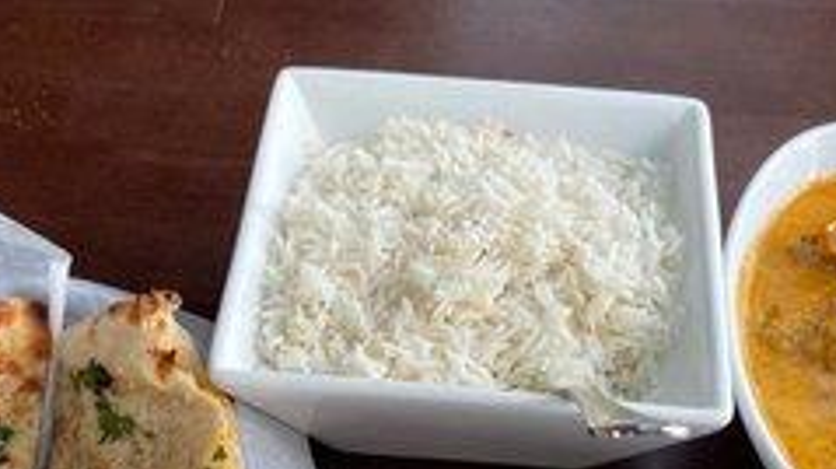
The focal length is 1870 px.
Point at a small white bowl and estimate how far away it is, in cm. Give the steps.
Position in the image: (459, 404)
Edge pixels: (229, 271), (718, 274)
Apparent size = √((718 − 229)² + (274 − 271)²) = 489 px
Physical size ≈ 15.0 cm
Distance from the camera = focal length × physical size ÷ apparent size = 1870 × 15.0 ÷ 489 = 57.4 cm
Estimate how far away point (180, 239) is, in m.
0.65
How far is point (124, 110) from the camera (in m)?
0.69
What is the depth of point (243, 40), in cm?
72.8
